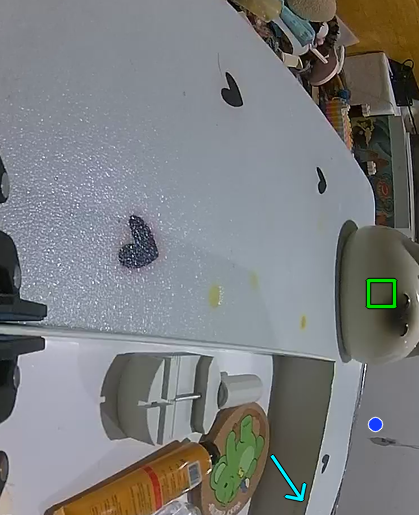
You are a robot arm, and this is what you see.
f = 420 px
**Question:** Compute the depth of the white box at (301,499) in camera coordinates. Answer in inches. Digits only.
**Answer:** 13

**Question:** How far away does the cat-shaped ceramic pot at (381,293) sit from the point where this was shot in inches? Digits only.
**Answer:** 18

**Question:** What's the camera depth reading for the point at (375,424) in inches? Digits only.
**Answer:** 46

